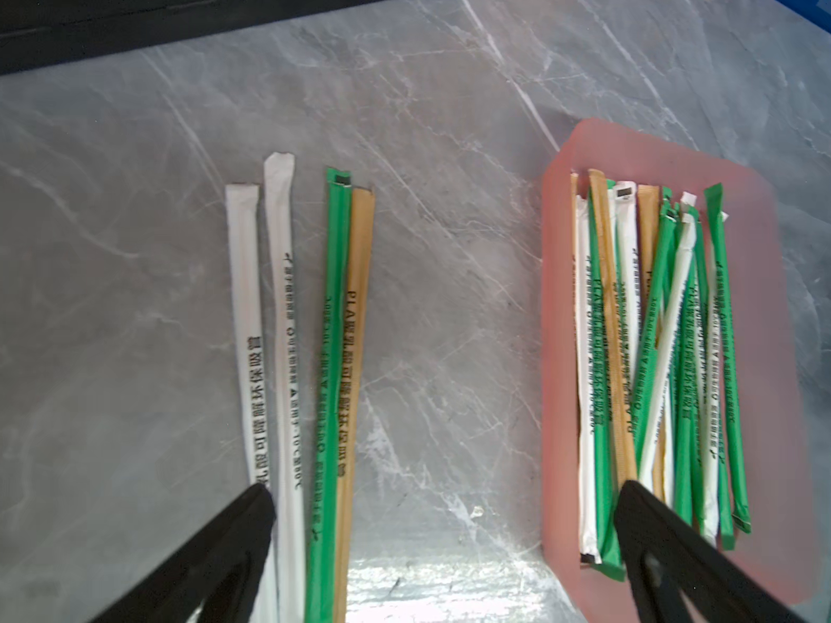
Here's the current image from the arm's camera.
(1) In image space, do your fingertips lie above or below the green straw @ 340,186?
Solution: below
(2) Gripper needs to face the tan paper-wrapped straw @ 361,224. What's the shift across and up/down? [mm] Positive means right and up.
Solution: (-51, 33)
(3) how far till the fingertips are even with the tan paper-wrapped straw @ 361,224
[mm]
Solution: 138
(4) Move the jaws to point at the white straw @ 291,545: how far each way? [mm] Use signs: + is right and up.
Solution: (-76, -87)
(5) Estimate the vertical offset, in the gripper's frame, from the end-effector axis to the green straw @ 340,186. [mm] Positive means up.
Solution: 51
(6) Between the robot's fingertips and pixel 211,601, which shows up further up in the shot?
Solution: the robot's fingertips
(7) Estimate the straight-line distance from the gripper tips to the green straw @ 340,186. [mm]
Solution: 170
